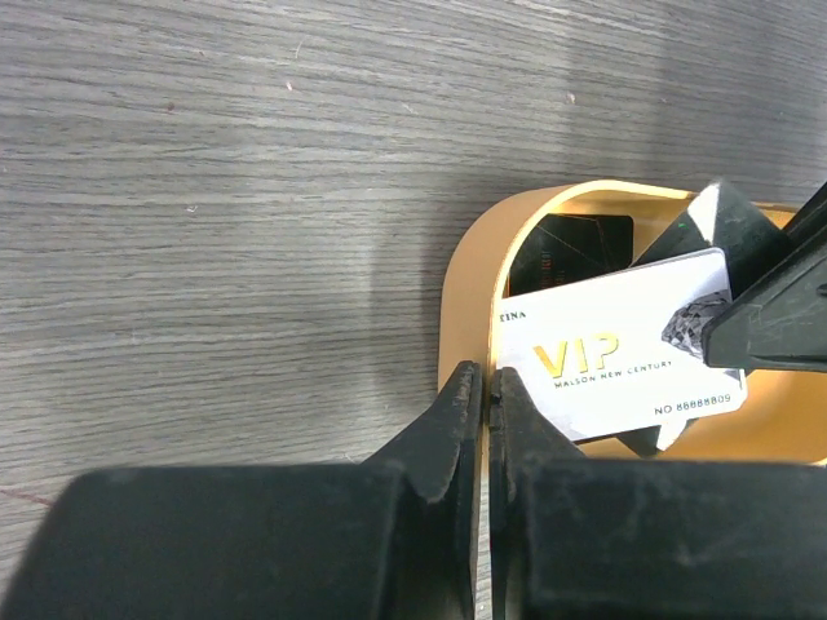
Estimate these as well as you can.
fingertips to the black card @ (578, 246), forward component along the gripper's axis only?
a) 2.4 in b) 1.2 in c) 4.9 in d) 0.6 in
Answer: a
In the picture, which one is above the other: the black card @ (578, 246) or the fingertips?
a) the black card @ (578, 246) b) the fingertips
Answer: a
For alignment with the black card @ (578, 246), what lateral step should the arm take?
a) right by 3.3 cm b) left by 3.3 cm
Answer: a
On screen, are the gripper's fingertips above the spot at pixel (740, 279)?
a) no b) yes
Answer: a
